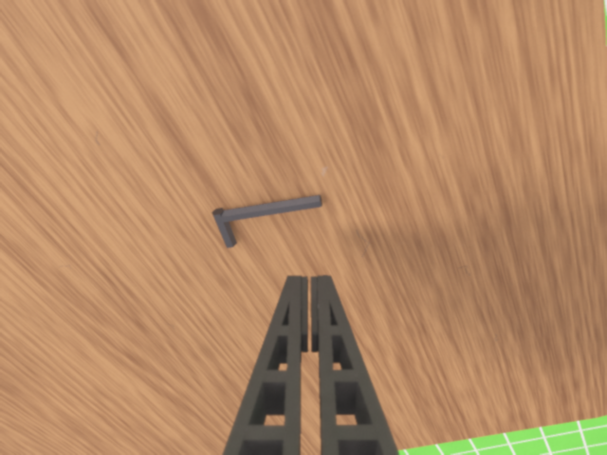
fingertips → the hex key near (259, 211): 3.1 centimeters.
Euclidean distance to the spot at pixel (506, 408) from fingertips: 13.9 centimeters.
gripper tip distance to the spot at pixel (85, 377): 14.2 centimeters.
